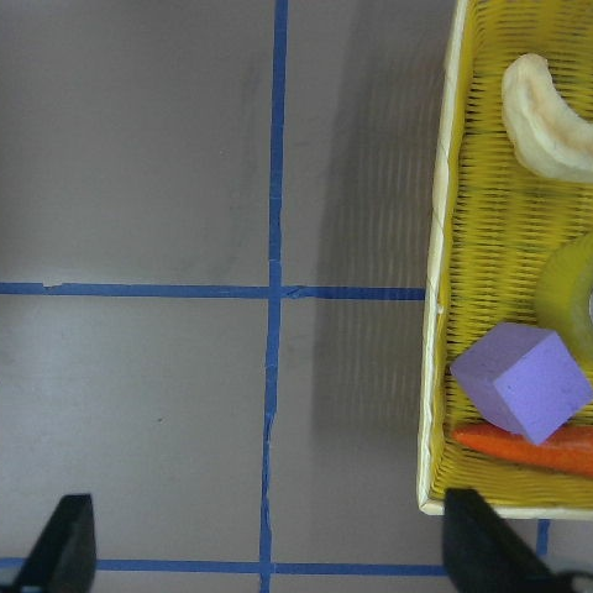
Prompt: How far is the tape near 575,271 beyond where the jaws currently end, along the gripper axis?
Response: About 27.2 cm.

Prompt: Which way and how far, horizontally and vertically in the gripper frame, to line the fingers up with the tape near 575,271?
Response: Right 24.7 cm, up 5.0 cm.

